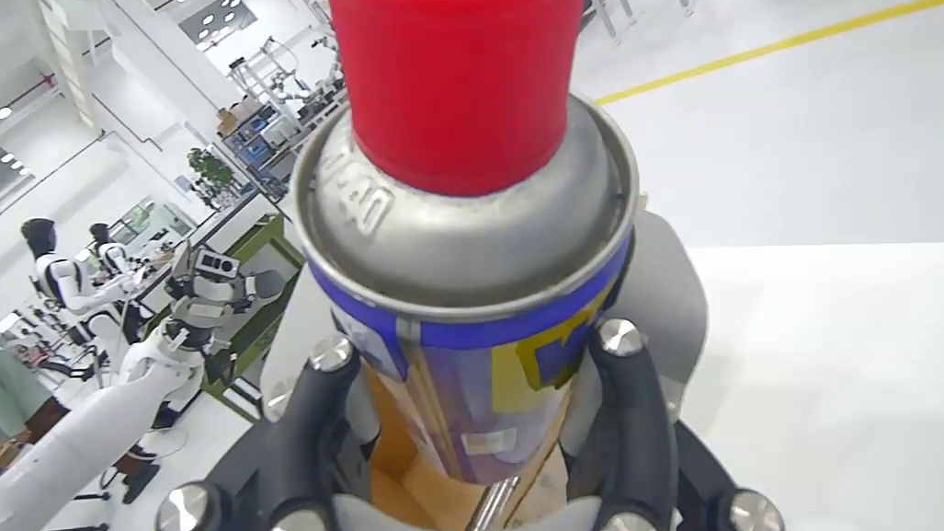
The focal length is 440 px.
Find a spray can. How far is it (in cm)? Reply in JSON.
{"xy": [464, 211], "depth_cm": 7.0}
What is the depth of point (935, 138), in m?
1.130
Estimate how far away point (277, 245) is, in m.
1.844
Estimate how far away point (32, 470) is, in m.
0.478
